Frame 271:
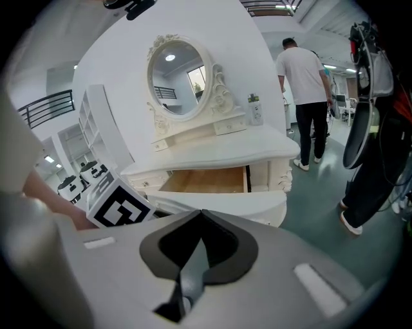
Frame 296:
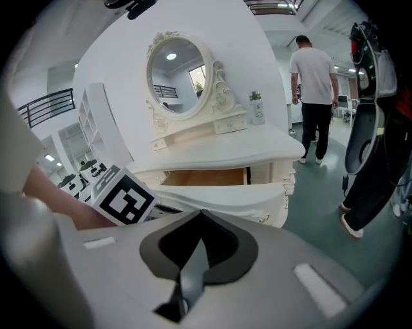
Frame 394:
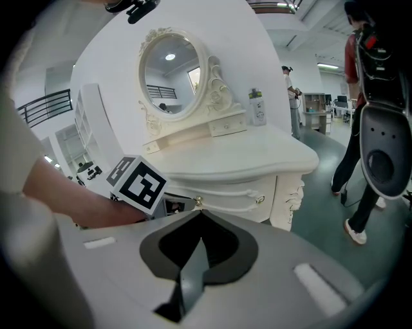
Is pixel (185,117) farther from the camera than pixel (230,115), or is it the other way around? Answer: pixel (185,117)
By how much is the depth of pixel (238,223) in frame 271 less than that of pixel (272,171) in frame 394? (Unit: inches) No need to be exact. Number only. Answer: 3
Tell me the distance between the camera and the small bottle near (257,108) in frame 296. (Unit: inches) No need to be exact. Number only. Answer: 17
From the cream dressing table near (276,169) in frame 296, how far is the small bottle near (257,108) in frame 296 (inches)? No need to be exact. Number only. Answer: 14
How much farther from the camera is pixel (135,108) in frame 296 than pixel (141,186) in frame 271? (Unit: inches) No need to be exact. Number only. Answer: 7
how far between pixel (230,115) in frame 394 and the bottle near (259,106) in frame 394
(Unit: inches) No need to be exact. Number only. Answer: 6
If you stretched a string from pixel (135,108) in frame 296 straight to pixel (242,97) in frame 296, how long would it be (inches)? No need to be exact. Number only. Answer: 36
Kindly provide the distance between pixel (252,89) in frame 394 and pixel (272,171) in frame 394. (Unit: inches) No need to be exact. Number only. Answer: 16
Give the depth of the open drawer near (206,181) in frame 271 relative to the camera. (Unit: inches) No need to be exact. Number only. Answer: 17
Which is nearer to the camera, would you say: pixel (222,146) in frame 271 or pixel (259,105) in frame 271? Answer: pixel (222,146) in frame 271
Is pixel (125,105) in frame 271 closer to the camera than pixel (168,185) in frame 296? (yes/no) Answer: No.
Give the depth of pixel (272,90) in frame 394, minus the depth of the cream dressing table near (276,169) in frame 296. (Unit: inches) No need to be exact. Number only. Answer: 5
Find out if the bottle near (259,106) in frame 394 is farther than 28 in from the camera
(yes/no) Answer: No.
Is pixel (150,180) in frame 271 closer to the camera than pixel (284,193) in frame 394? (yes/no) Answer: No.
